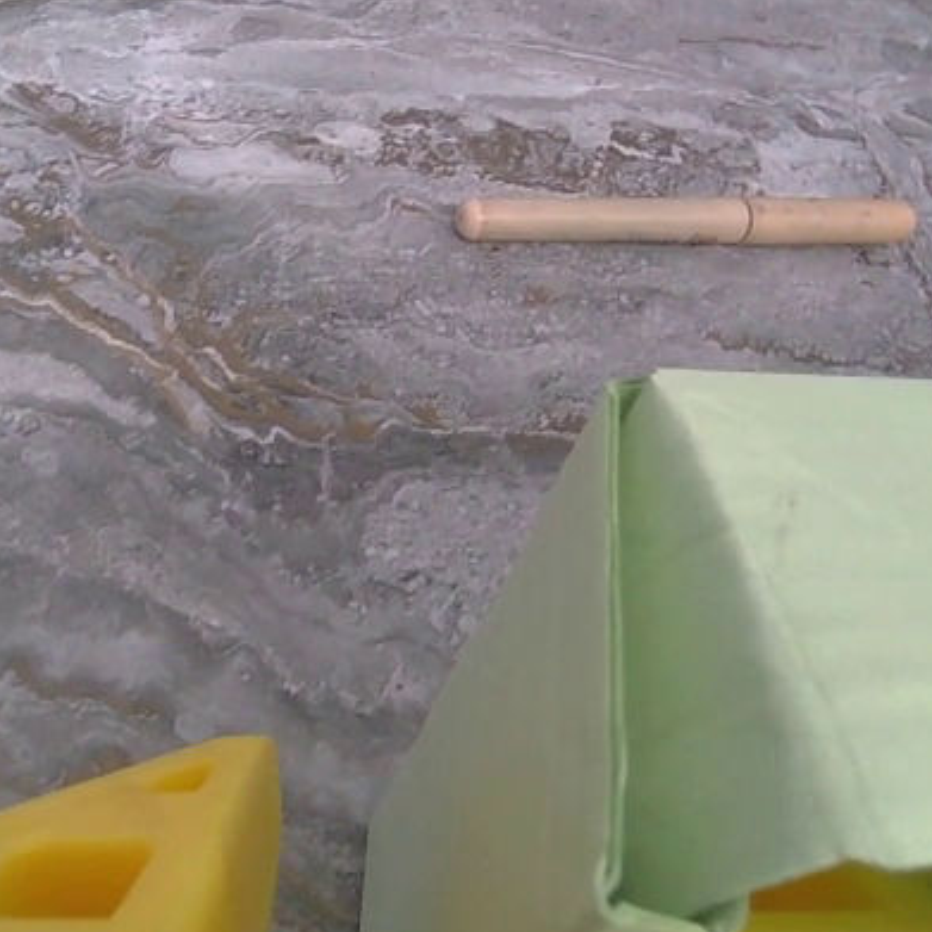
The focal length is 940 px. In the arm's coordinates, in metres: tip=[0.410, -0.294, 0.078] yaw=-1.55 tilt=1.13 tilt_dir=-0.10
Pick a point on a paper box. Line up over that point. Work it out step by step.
Paper box: pixel (814, 623)
Where the gripper would land: (319, 909)
Gap right in the picture ≈ 0.013 m
Gap up in the picture ≈ -0.003 m
Picture right, in the arm's axes = (cos(yaw), sin(yaw)) = (cos(-1.55), sin(-1.55)) = (0.021, -1.000)
Picture up, in the arm's axes = (-sin(yaw), cos(yaw)) = (1.000, 0.021)
Move = gap right × picture right + gap up × picture up = 0.013 × (0.021, -1.000) + (-0.003) × (1.000, 0.021) = (-0.003, -0.013) m
New position = tip + move = (0.410, -0.294) + (-0.003, -0.013) = (0.407, -0.307) m
Distance to move = √((-0.003)² + (-0.013)²) = 0.013 m
Lined up before the move (within 0.02 m)? 0.013 < 0.02, so yes
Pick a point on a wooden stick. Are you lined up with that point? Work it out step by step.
Wooden stick: pixel (761, 220)
Where the gripper would land: (319, 909)
Gap right in the picture ≈ 0.106 m
Gap up in the picture ≈ 0.169 m
Picture right, in the arm's axes = (cos(yaw), sin(yaw)) = (cos(-1.55), sin(-1.55)) = (0.021, -1.000)
Picture up, in the arm's axes = (-sin(yaw), cos(yaw)) = (1.000, 0.021)
Move = gap right × picture right + gap up × picture up = 0.106 × (0.021, -1.000) + 0.169 × (1.000, 0.021) = (0.171, -0.102) m
New position = tip + move = (0.410, -0.294) + (0.171, -0.102) = (0.581, -0.396) m
Distance to move = √(0.171² + (-0.102)²) = 0.199 m
Lined up (within 0.02 m)? 0.199 ≥ 0.02, so no
